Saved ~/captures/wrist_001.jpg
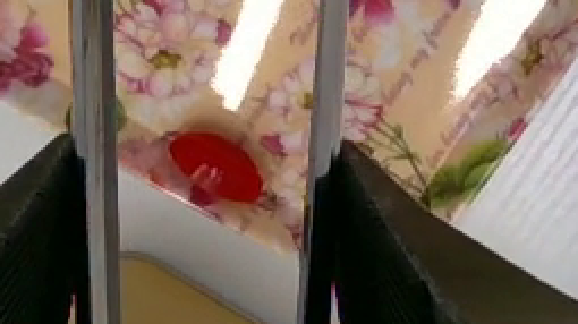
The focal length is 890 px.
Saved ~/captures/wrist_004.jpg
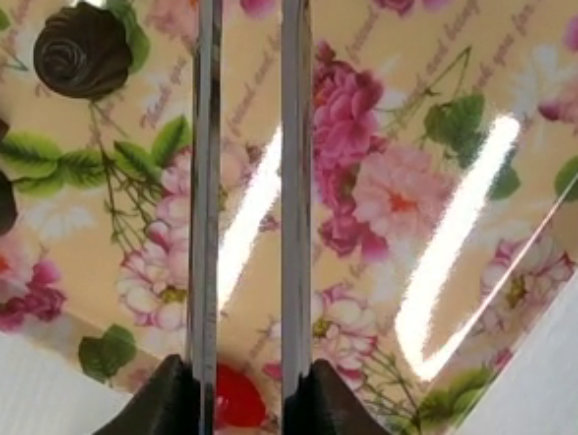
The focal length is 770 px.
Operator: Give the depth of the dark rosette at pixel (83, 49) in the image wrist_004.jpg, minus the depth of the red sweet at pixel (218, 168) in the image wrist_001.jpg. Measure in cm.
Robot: -6.6
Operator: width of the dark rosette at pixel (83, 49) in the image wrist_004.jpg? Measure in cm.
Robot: 2.8
